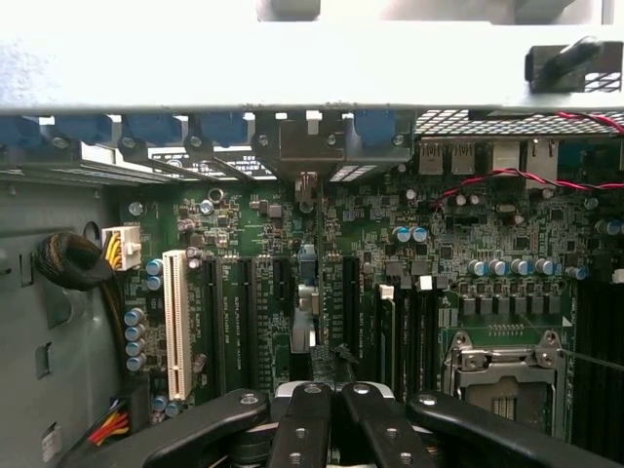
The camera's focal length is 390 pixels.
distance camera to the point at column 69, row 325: 18.9 centimetres
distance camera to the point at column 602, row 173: 22.5 centimetres
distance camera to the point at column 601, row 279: 22.3 centimetres
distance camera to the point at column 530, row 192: 22.7 centimetres
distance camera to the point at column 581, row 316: 23.3 centimetres
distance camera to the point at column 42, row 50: 7.3 centimetres
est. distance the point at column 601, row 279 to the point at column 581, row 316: 2.6 centimetres
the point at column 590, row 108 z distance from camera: 7.8 centimetres
